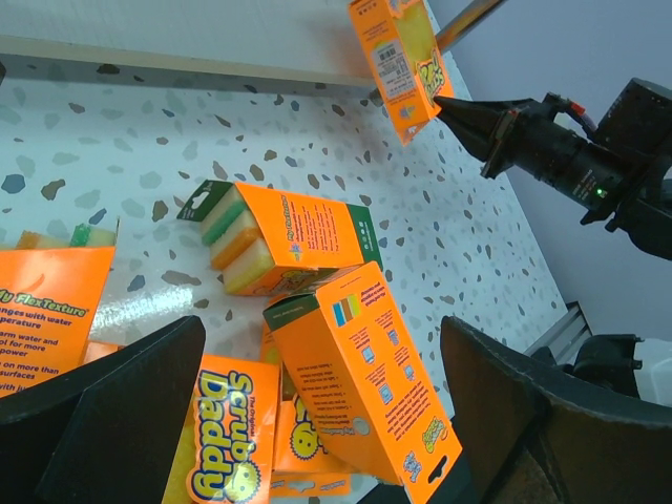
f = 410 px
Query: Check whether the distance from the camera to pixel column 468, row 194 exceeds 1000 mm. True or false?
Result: False
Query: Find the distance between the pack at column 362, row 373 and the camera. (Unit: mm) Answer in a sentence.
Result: Measured from the camera, the pack at column 362, row 373 is 269 mm away.
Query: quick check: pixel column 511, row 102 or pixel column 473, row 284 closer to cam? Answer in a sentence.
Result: Looking at pixel column 511, row 102 and pixel column 473, row 284, what sits nearer the lens is pixel column 511, row 102.
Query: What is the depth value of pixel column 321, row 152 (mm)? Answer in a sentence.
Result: The camera sees pixel column 321, row 152 at a depth of 483 mm.
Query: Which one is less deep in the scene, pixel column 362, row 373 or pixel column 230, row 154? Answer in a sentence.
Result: Out of pixel column 362, row 373 and pixel column 230, row 154, closest to the camera is pixel column 362, row 373.
